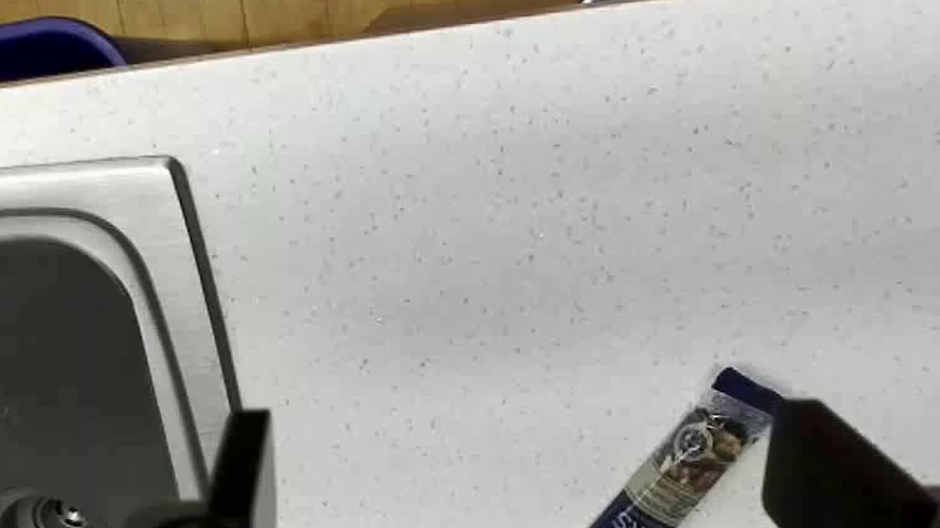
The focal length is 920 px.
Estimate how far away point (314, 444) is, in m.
0.523
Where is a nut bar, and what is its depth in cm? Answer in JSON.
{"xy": [665, 492], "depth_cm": 48.9}
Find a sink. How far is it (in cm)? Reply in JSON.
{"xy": [140, 186], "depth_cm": 47.1}
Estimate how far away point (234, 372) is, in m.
0.513
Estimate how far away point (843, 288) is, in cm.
45.3
